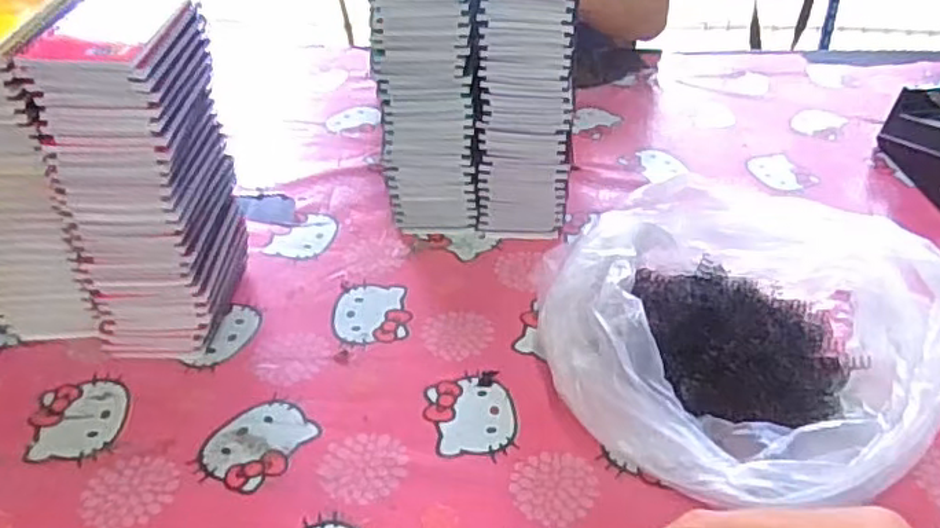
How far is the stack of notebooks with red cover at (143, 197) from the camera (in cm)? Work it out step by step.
Edge pixels: (99, 0), (171, 357)
True size ≈ 31.9 cm
Size in pixels = √((171 - 99)² + (357 - 0)²) = 364 px
Focal length ≈ 770 px
Distance = focal length · true size / size in pixels = 770 · 31.9 / 364 = 67.5 cm
